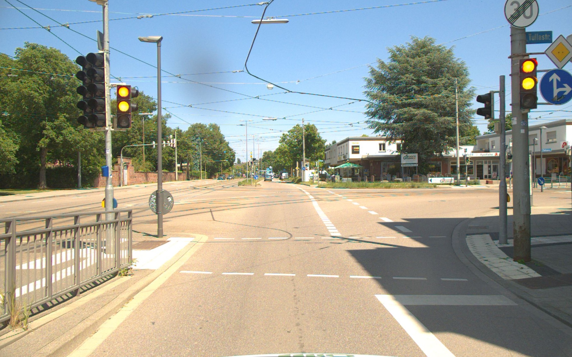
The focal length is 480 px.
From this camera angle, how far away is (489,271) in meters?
7.82

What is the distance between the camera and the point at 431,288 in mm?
6719

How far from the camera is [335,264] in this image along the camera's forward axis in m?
8.41

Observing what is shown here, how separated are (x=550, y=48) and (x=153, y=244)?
8.61 meters

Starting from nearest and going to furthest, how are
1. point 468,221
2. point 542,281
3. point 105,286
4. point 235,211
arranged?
point 105,286
point 542,281
point 468,221
point 235,211

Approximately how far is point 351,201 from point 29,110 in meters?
35.6

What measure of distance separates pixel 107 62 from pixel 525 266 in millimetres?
8290

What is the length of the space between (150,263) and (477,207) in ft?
54.0

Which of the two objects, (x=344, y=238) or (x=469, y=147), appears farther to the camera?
(x=469, y=147)

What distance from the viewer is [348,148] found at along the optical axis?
7680cm

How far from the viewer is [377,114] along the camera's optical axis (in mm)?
67757

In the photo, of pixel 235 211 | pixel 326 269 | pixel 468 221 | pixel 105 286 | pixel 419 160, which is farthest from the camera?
pixel 419 160

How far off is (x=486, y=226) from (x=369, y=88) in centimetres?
5382

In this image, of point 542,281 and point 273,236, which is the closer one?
point 542,281

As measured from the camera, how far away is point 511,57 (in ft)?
27.6

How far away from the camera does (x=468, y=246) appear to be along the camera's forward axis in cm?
1023

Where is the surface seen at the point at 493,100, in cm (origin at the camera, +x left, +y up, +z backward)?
(-437, 155, -1036)

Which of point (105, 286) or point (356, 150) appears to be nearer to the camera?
point (105, 286)

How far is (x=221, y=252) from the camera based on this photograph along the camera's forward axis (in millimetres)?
9658

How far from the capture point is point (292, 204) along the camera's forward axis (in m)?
24.4

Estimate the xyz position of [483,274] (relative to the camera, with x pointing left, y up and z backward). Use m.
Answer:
(-3.08, -1.50, -7.69)

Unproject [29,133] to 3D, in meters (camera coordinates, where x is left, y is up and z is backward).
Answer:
(26.46, 4.04, -48.76)

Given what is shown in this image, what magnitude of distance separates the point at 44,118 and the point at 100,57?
45.0 m
